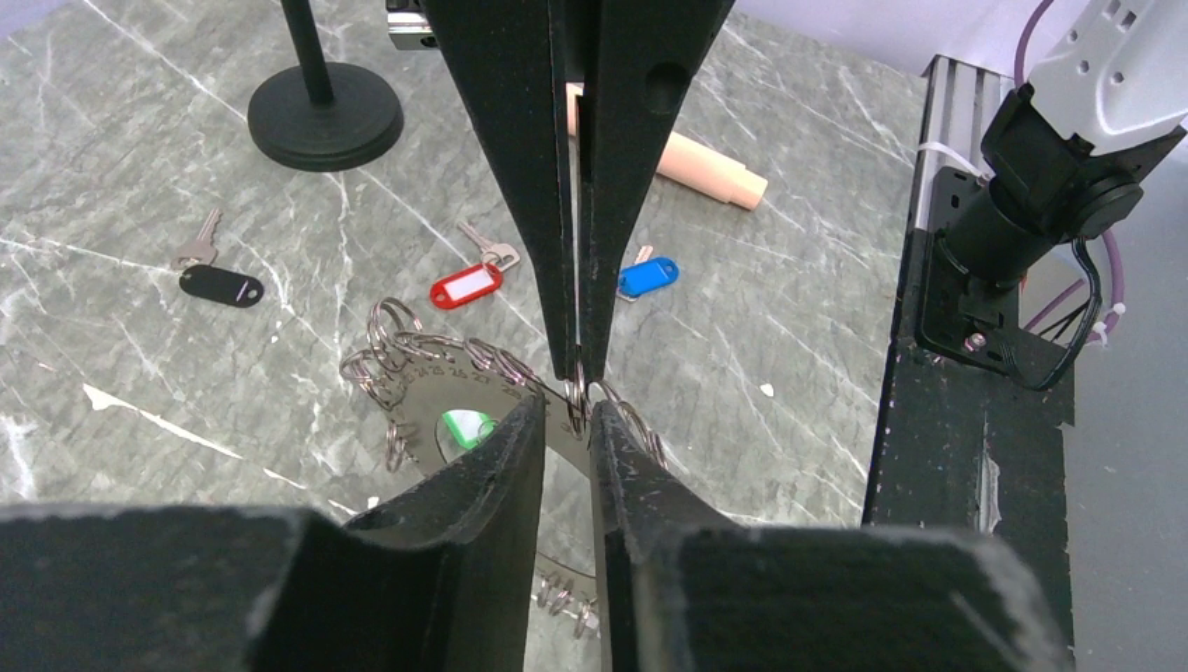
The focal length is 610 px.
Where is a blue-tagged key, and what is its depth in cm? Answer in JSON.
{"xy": [653, 273], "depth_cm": 42.0}
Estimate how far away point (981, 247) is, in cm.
42.9
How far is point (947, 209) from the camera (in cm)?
48.9
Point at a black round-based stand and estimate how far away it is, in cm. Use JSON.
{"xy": [324, 108], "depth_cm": 44.7}
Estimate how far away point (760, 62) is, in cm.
58.3
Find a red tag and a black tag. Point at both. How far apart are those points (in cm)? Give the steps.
Red tag: pixel (472, 283), depth ≈ 39.9 cm
Black tag: pixel (220, 286), depth ≈ 37.2 cm
Difference in the image plane ≈ 15.2 cm
Depth difference = 39.9 − 37.2 = 2.7 cm
Total distance = √(difference in the image plane² + depth difference²) = √(15.2² + 2.7²) = 15.4 cm
